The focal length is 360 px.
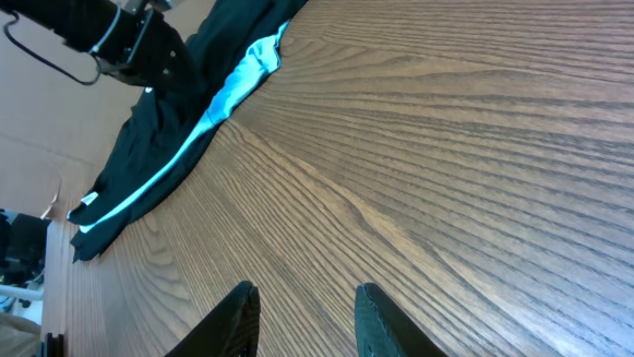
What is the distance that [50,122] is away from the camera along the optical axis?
0.706 meters

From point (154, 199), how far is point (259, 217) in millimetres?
211

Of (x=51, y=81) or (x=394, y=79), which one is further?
(x=51, y=81)

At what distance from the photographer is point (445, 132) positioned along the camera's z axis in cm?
23.6

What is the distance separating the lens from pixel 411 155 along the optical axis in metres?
0.244

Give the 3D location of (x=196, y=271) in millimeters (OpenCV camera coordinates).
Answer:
(-116, 89, 339)

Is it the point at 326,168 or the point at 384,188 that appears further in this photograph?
the point at 326,168

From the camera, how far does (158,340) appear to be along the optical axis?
12.86 inches

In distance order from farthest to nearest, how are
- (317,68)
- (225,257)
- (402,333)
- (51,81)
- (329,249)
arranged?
(51,81)
(317,68)
(225,257)
(329,249)
(402,333)

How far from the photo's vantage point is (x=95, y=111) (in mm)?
742

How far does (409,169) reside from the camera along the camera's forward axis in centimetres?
24.0

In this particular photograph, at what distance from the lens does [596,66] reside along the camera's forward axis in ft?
0.640

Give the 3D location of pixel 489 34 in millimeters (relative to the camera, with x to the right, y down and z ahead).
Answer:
(121, -101, 249)

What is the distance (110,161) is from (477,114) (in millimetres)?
546

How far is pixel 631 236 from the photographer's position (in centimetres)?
15.5

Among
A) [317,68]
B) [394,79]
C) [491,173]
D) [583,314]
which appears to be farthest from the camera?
[317,68]

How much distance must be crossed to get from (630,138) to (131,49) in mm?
394

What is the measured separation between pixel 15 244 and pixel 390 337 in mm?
3310

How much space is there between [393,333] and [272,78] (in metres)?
0.386

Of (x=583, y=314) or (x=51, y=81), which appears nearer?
(x=583, y=314)

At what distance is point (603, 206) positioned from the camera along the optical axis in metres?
0.166

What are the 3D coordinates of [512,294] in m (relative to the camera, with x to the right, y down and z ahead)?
(0.093, 0.055, 0.172)

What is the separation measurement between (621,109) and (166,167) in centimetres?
44.4
